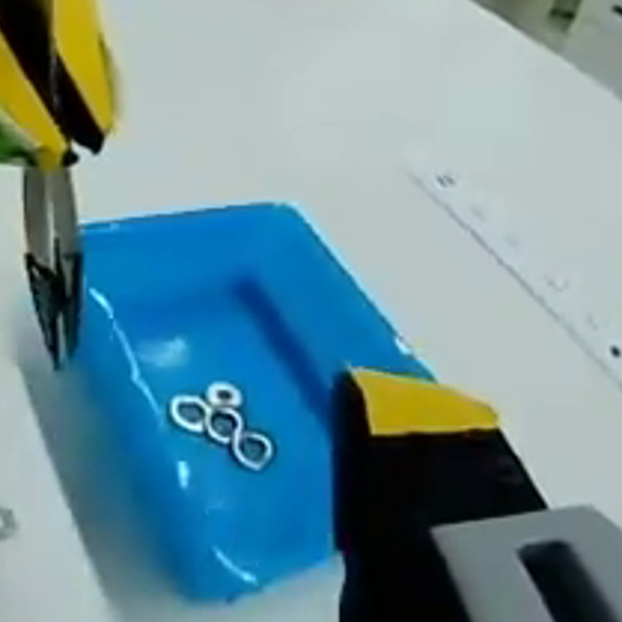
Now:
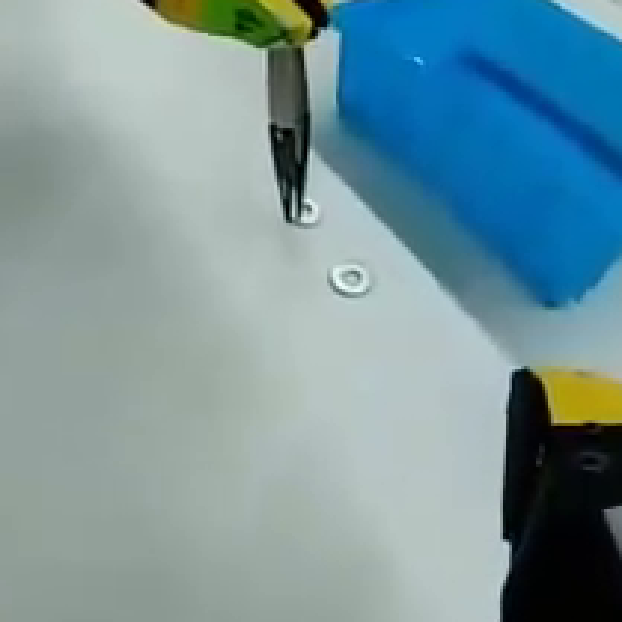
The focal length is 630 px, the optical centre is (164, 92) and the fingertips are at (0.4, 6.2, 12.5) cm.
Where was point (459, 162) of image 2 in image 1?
[144, 437]
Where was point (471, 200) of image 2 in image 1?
[148, 476]
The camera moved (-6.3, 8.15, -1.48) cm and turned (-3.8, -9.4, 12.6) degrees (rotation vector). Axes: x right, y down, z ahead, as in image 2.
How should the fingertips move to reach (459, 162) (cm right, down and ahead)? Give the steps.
Match in image 1: (144, 437)
Lens distortion: too large to triangulate
Depth by eye ≈ 22.6 cm
Right of the camera ≈ 11.5 cm
Down from the camera ≈ 2.7 cm
Offset = (right, down, depth) - fingertips = (11.5, 2.7, 22.6) - (0.4, 6.2, 12.5) = (11.1, -3.5, 10.1) cm
If I closed now, would that point be between the fingertips? no
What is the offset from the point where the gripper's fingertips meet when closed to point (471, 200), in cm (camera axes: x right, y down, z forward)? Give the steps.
Match in image 1: (148, 476)
Lens distortion: too large to triangulate
Depth by eye ≈ 22.3 cm
Right of the camera ≈ 12.0 cm
Down from the camera ≈ 4.3 cm
Offset = (right, down, depth) - fingertips = (12.0, 4.3, 22.3) - (0.4, 6.2, 12.5) = (11.6, -1.9, 9.8) cm
If I closed now, would that point be between the fingertips? no
